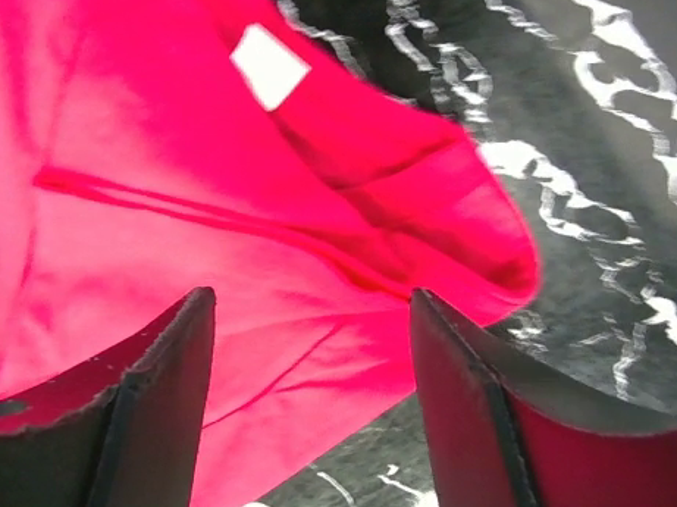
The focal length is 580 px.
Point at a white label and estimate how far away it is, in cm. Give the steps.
Location: (273, 71)
Opposite edges: (238, 46), (292, 92)
Size in pixels = √((292 − 238)² + (92 − 46)²) = 71 px
Physical size ≈ 2.7 cm
Distance from the camera = focal length × physical size / size in pixels = 580 × 2.7 / 71 = 22.1 cm
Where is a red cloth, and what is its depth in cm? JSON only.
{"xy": [91, 169], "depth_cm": 23.6}
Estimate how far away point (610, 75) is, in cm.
22.1
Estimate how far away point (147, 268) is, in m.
0.249
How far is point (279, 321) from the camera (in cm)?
25.0
